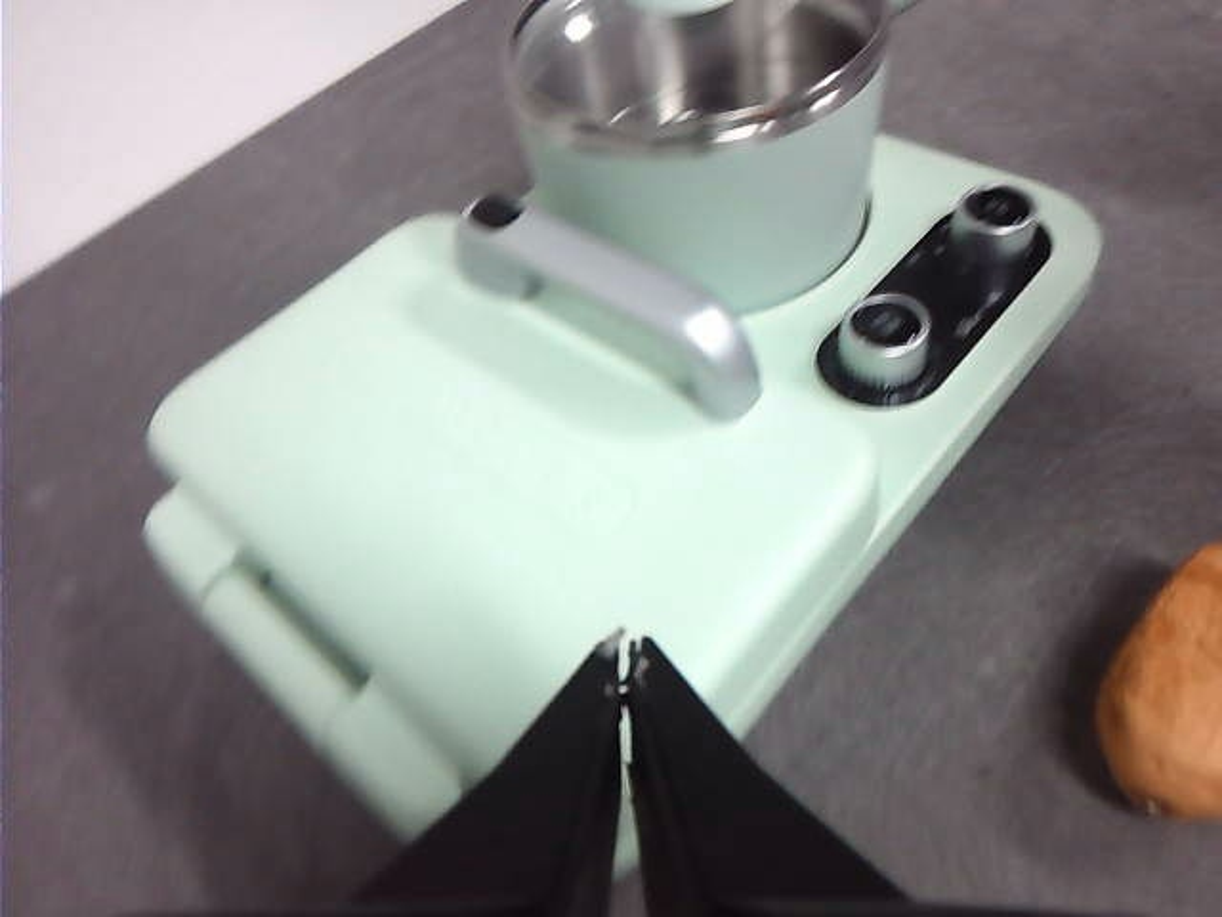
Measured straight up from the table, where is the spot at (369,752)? 3.0 in
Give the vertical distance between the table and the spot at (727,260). 3.4 in
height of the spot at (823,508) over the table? 3.5 in
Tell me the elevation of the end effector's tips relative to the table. 8.2 in
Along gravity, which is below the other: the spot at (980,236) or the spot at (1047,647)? the spot at (1047,647)
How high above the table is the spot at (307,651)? 2.9 in
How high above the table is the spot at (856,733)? 0.0 in
